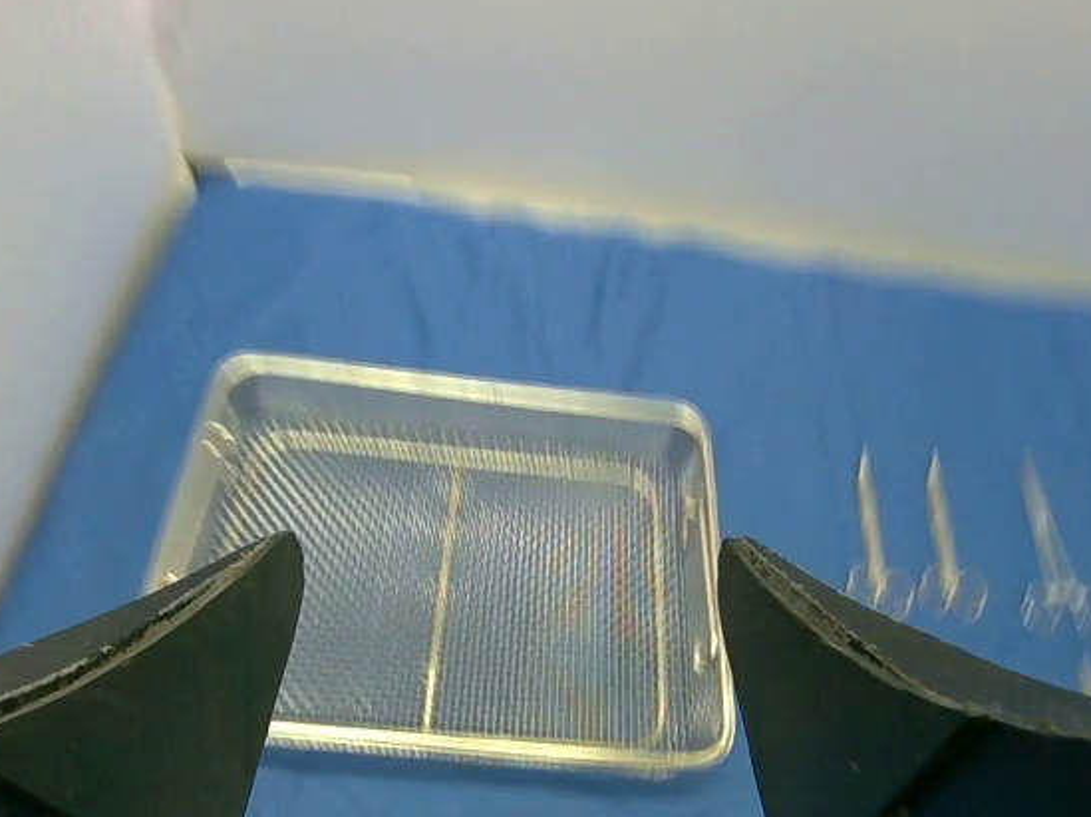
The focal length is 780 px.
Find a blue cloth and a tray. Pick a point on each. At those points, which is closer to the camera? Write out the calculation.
Blue cloth: at (809, 366), depth ≈ 69.9 cm
Tray: at (509, 541), depth ≈ 57.1 cm
Compare the depths: 57.1 < 69.9
Closer: tray
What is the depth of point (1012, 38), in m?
0.597
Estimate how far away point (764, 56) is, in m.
0.621
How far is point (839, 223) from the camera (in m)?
0.759
